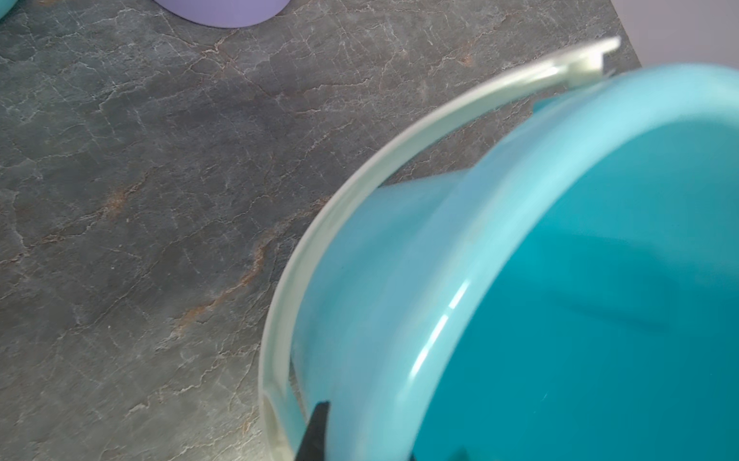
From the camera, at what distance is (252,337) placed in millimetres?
248

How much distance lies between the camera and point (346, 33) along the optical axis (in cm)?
33.9

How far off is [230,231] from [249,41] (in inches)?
6.79

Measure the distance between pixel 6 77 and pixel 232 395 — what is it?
282 millimetres

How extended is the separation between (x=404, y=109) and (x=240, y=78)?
0.539 feet

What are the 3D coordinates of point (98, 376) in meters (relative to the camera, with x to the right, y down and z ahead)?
(-0.188, 0.095, 0.208)

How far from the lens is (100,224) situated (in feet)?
0.74

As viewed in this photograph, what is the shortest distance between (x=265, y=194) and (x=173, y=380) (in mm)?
152

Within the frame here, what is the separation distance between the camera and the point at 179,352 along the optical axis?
0.750 feet

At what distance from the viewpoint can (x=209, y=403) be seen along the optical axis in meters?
0.23

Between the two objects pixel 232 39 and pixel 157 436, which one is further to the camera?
pixel 232 39

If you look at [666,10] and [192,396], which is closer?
[192,396]

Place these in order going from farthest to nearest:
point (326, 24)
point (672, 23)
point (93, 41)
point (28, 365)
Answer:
1. point (672, 23)
2. point (326, 24)
3. point (93, 41)
4. point (28, 365)

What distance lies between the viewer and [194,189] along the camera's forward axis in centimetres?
25.5

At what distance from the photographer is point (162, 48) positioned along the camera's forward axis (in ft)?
0.88

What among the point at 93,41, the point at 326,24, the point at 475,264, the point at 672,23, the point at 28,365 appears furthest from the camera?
the point at 672,23

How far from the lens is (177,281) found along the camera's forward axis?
0.24 m

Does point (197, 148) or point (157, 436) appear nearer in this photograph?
point (157, 436)

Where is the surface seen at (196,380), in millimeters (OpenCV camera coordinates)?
(-129, 105, 229)

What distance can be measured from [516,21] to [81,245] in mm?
522

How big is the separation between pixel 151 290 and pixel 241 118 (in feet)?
0.50

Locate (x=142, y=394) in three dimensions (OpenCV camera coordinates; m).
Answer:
(-0.162, 0.109, 0.215)

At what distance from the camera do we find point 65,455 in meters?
0.19
